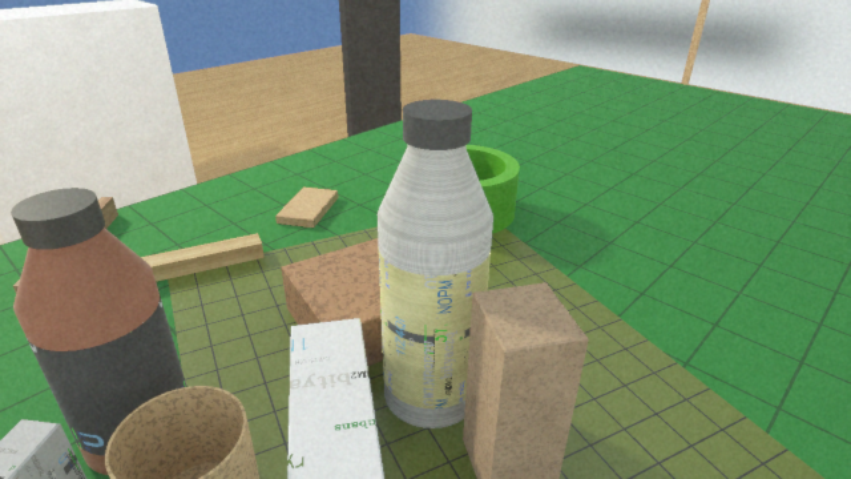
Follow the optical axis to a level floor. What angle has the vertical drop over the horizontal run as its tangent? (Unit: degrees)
Approx. 30 deg.

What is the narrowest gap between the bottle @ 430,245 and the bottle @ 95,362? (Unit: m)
Approx. 0.104 m.

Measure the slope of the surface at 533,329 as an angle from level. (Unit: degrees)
Approx. 0 deg.

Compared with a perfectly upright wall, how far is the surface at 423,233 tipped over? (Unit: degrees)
Approx. 24 deg.

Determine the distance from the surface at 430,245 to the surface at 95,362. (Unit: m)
Approx. 0.152 m.

